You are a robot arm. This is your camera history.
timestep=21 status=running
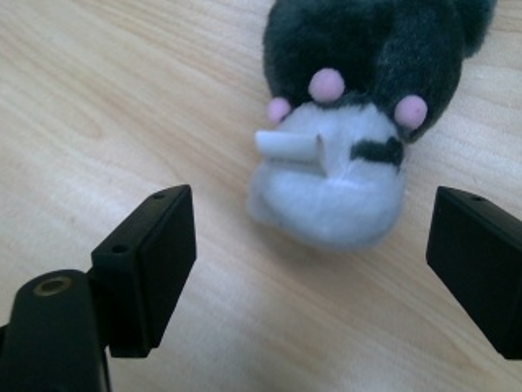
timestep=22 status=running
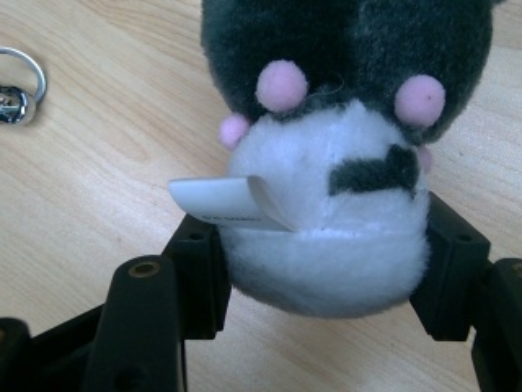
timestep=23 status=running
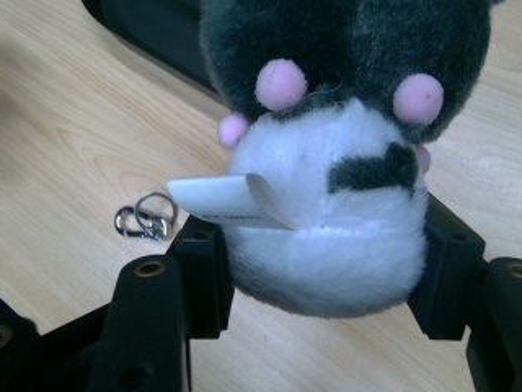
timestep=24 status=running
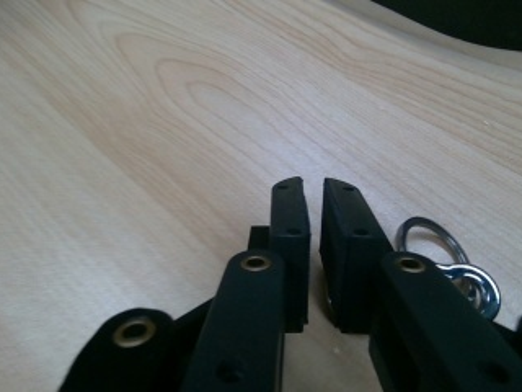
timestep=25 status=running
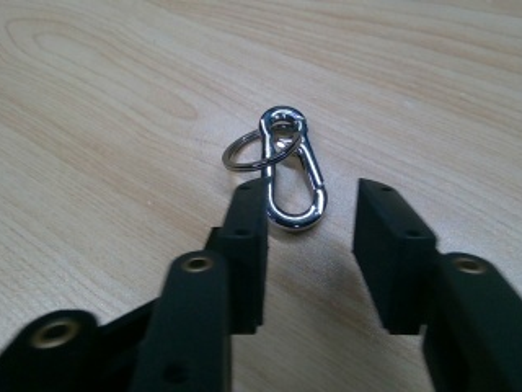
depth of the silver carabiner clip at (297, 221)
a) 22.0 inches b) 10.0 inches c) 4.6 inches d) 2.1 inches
c)
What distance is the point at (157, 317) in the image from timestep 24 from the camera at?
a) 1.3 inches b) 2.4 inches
b)
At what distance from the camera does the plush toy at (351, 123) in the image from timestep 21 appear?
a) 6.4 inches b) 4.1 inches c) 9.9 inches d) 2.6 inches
b)
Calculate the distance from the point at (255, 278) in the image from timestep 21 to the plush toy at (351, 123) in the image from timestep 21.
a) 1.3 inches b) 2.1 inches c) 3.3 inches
c)
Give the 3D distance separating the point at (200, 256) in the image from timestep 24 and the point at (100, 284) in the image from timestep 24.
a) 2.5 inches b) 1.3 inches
b)
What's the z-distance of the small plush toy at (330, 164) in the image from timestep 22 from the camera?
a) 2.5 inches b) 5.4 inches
a)
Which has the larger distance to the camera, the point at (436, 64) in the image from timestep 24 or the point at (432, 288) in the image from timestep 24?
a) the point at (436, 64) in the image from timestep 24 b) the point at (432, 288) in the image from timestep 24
a)
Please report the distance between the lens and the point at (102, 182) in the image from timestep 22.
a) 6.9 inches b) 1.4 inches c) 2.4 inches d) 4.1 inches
a)
